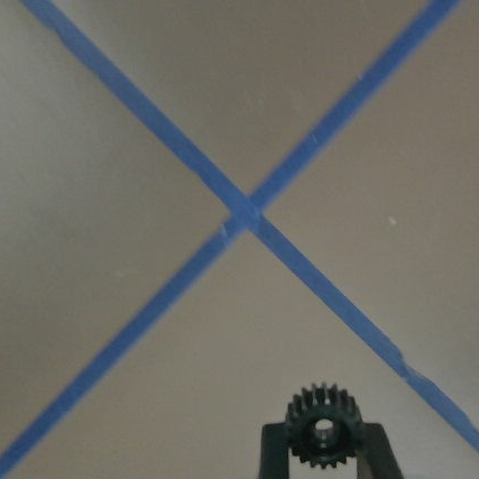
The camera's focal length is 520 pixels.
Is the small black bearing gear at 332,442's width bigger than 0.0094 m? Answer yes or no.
yes
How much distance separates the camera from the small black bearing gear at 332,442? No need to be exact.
15 cm
